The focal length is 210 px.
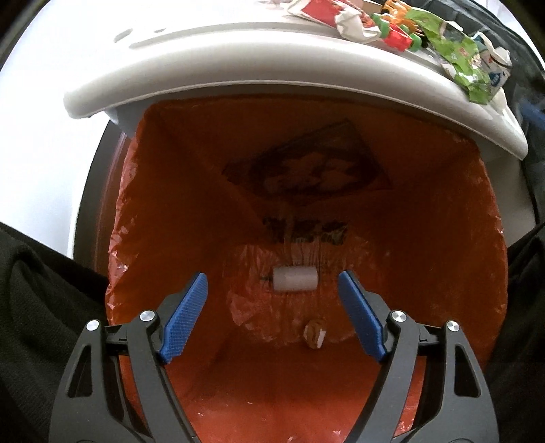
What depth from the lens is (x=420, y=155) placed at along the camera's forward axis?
0.179 metres

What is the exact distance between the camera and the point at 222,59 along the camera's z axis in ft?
0.308

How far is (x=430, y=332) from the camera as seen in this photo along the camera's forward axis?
0.201 feet

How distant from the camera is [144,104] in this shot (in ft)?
0.401

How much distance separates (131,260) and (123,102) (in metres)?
0.112

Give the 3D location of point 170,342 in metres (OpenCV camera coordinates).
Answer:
(-0.040, 0.046, 0.063)

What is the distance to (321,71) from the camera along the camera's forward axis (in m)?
0.101

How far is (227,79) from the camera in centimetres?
10.3

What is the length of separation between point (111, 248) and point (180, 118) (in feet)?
0.356

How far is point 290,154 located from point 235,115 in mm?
69

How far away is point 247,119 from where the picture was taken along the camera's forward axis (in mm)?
146

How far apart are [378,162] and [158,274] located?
238mm

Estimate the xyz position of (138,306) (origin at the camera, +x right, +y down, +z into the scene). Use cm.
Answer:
(-9.7, 6.0, 11.8)

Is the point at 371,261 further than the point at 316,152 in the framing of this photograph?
Yes

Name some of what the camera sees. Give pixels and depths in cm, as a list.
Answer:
- orange bin bag (177, 190): 17.7 cm

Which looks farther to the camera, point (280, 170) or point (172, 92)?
point (280, 170)

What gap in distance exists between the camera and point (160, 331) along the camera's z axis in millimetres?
64

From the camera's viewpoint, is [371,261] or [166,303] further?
[371,261]
